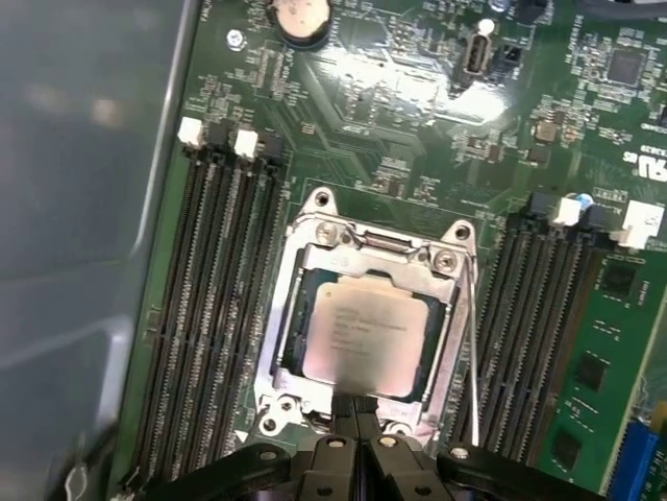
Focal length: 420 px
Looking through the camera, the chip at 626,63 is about fifteen centimetres away.
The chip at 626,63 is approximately one centimetre in width.
